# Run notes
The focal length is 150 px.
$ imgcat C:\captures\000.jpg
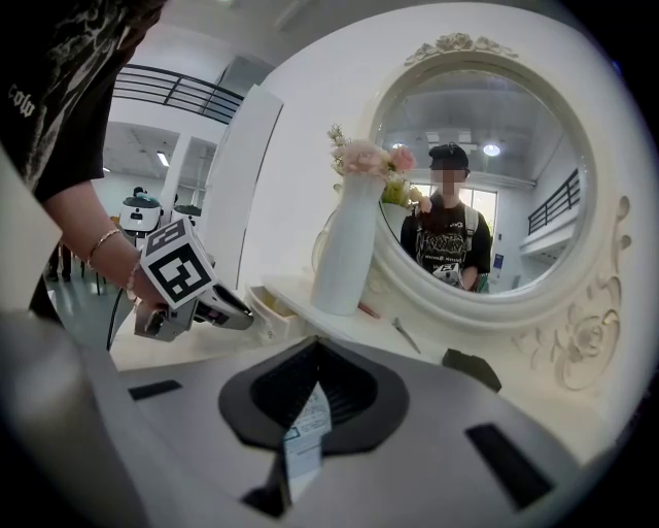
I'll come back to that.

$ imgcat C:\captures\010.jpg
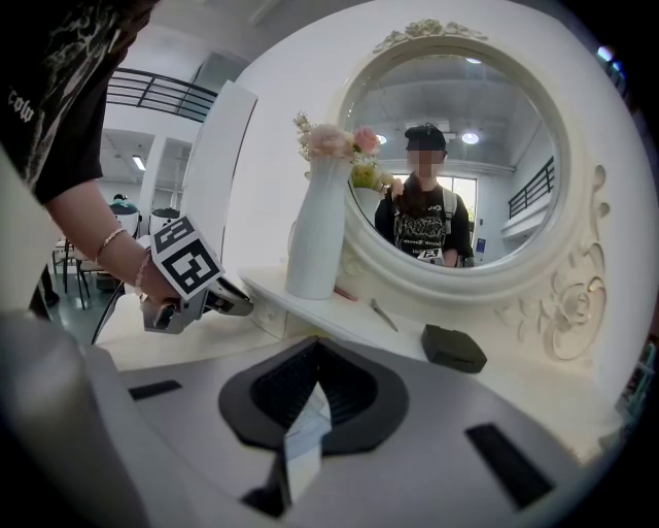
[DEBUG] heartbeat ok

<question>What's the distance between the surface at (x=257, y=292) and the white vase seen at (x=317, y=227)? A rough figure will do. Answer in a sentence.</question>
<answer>That's roughly 156 mm.</answer>
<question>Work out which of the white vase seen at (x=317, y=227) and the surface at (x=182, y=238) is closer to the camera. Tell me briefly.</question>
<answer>The surface at (x=182, y=238), I think.</answer>
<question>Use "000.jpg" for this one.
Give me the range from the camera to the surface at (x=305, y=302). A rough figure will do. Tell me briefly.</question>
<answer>271 mm from the camera.</answer>
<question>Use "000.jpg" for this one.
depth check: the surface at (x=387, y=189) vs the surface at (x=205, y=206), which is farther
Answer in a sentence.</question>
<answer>The surface at (x=205, y=206) is further.</answer>
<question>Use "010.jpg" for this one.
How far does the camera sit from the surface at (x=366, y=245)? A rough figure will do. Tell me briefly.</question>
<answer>262 mm from the camera.</answer>
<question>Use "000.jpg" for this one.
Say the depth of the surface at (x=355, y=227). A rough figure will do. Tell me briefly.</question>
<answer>About 236 mm from the camera.</answer>
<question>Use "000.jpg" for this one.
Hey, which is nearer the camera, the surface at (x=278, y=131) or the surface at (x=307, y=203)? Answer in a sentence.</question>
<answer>The surface at (x=307, y=203) is closer.</answer>
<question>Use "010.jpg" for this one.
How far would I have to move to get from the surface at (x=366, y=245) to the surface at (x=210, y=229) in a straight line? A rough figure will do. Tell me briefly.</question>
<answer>Roughly 921 mm.</answer>
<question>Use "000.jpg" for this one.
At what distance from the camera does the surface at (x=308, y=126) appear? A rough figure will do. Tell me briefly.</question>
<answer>520 mm from the camera.</answer>
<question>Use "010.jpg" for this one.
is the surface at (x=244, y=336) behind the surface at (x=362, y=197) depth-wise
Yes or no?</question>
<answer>No</answer>
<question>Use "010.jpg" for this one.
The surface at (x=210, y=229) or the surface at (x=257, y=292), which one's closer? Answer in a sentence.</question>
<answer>The surface at (x=257, y=292) is closer to the camera.</answer>
